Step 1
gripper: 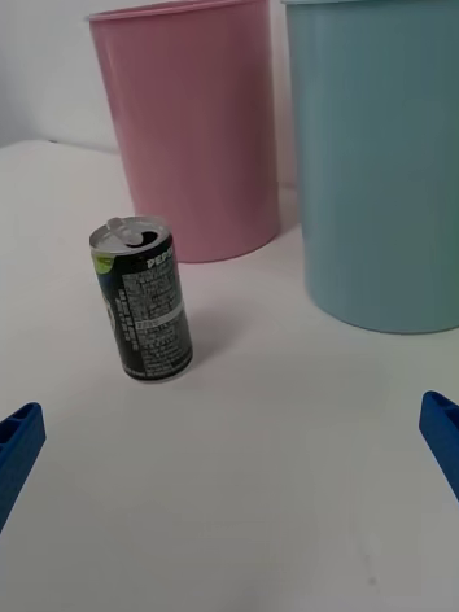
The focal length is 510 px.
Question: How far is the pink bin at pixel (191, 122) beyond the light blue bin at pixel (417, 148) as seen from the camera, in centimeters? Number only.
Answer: 12.5

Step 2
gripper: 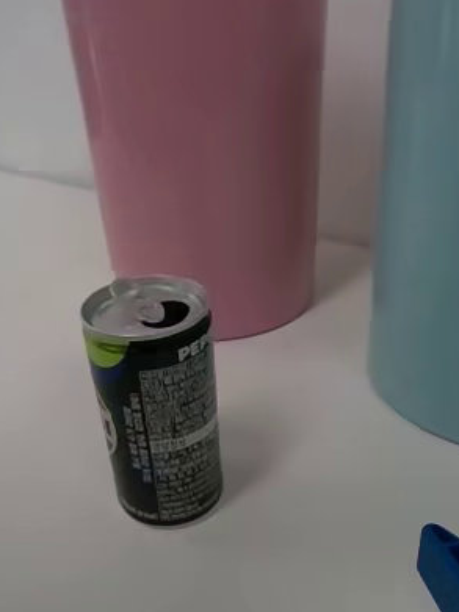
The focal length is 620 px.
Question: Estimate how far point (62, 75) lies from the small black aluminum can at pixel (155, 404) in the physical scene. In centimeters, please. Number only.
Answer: 55.8

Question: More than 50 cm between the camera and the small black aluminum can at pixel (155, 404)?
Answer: Nope.

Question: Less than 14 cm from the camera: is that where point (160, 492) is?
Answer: Nope.

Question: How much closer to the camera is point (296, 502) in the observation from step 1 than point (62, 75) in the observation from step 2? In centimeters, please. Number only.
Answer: 42.2

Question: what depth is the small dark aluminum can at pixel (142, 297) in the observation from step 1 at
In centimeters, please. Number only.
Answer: 31.7

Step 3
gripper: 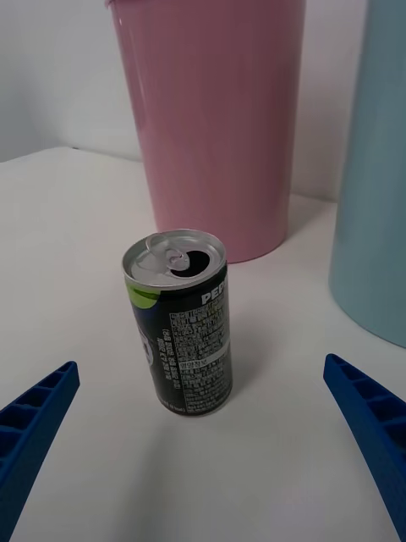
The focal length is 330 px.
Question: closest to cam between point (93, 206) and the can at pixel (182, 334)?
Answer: can at pixel (182, 334)

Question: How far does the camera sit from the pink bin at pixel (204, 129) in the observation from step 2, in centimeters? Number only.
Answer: 35.4

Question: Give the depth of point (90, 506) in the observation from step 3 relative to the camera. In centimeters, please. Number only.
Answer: 16.9

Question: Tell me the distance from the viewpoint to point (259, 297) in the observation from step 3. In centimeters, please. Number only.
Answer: 29.0

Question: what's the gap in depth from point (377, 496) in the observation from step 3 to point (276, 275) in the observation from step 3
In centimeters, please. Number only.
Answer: 15.2

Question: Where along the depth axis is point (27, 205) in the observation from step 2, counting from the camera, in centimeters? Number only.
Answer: 70.8

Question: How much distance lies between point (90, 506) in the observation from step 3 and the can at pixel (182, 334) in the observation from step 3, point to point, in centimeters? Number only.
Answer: 10.3

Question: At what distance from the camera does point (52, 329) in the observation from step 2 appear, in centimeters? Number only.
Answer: 44.6

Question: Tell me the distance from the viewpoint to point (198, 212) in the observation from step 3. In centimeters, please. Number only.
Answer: 30.6

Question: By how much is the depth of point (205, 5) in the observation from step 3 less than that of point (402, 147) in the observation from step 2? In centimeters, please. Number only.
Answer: 7.5

